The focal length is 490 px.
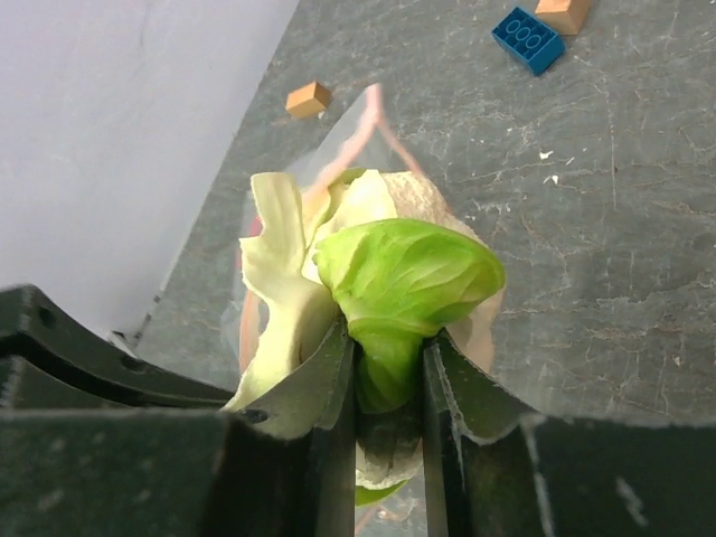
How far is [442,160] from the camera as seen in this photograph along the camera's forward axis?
44.5cm

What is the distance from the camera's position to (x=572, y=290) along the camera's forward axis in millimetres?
326

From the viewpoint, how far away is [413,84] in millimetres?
509

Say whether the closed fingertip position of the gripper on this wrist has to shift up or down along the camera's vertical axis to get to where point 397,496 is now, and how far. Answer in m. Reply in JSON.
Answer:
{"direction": "down", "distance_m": 0.154}

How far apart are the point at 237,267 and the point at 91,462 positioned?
1.928 feet

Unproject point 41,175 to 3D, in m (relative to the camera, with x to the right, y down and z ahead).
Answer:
(-0.408, -0.121, 0.659)

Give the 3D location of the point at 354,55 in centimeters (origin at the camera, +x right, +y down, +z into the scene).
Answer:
(-0.4, -26.4, 60.1)

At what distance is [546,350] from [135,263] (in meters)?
0.645

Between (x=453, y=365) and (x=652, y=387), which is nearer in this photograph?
(x=453, y=365)

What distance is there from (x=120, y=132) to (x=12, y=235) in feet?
0.629

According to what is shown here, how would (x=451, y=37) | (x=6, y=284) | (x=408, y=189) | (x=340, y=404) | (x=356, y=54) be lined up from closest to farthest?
(x=340, y=404), (x=408, y=189), (x=451, y=37), (x=356, y=54), (x=6, y=284)

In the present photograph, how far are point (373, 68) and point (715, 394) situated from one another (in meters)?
0.471

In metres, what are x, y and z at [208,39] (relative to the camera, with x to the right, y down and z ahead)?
(-0.225, -0.348, 0.754)

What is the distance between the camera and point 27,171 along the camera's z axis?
2.128ft

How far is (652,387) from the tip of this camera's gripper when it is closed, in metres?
0.214

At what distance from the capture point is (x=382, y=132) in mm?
515

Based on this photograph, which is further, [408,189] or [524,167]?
[524,167]

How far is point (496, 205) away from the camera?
390 mm

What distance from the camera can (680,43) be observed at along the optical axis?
0.332 m

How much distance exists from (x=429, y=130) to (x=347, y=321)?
0.383m

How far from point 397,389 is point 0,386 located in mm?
96

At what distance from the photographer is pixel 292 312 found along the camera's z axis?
0.132m

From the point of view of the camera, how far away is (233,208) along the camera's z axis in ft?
2.165

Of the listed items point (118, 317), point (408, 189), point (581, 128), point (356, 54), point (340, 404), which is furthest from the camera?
point (118, 317)

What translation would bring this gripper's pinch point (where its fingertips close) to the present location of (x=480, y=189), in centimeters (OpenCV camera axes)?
(9.4, -8.5, 25.7)

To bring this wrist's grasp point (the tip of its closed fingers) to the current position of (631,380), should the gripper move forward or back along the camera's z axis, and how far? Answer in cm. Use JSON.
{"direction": "forward", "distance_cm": 13.4}

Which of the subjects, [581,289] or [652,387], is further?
[581,289]
